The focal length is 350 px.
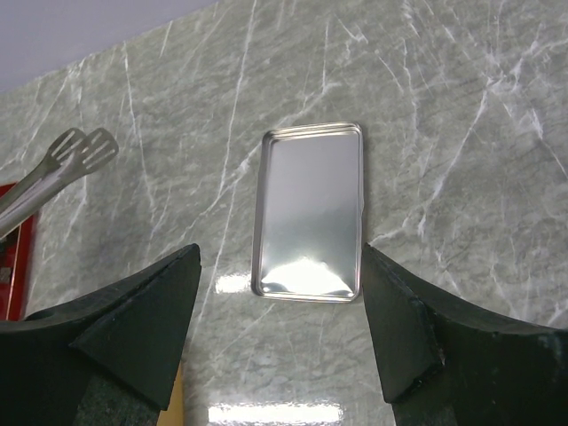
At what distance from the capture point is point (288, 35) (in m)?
0.452

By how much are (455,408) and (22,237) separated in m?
0.629

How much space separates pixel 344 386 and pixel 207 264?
202 millimetres

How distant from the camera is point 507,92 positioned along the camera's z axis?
0.344m

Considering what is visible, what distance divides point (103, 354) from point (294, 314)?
1.007ft

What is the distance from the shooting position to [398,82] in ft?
1.267

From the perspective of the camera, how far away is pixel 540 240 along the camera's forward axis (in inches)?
12.06

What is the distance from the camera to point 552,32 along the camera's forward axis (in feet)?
1.126

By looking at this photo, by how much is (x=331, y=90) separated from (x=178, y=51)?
0.837 ft

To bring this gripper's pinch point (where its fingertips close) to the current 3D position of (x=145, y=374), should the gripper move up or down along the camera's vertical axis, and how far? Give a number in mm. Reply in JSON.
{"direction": "down", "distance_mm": 26}

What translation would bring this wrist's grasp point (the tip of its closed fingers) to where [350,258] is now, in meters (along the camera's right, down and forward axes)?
(0.066, 0.031, 0.210)

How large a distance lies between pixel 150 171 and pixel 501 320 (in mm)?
478

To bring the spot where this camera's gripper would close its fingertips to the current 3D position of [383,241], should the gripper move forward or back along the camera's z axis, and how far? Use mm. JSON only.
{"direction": "forward", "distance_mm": 203}

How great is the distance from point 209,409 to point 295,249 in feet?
0.646

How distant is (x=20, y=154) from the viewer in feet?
1.931

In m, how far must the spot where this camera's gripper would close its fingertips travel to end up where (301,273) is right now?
0.230

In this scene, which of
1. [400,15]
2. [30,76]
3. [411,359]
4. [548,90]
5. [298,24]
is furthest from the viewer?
[30,76]

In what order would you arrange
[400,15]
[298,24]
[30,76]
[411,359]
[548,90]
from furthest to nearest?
[30,76]
[298,24]
[400,15]
[548,90]
[411,359]

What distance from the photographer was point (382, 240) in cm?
35.3

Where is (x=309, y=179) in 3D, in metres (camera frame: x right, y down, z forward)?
(0.021, -0.035, 0.395)

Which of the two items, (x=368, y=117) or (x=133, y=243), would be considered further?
(x=133, y=243)

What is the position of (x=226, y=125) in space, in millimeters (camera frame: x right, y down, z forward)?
(-83, -111, 452)

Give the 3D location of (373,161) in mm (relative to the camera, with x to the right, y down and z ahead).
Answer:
(89, -54, 375)

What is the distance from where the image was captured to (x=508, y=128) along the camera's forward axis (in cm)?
33.6

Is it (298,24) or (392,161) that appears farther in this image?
(298,24)

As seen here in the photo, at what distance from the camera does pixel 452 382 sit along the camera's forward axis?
0.065 m
